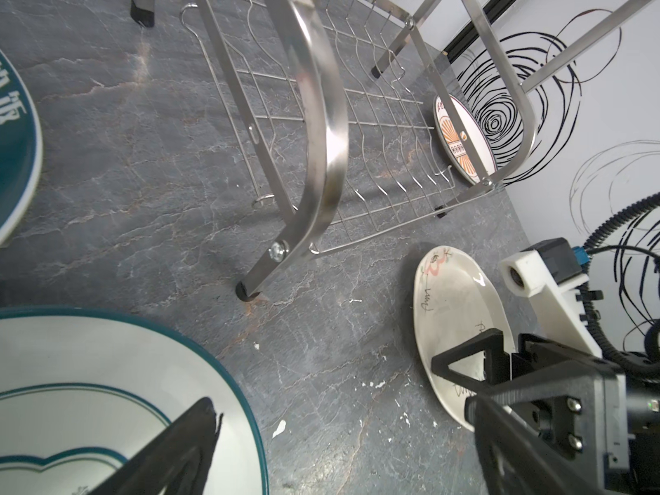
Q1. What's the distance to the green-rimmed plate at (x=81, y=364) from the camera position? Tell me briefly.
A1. 14.1 cm.

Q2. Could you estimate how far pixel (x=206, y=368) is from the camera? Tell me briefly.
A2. The camera is 16.1 cm from pixel (x=206, y=368).

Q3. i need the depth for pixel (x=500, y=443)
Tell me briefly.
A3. 7.5 cm from the camera.

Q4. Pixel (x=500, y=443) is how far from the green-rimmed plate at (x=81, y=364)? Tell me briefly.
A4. Straight line: 18.0 cm.

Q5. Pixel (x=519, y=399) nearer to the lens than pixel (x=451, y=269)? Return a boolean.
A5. true

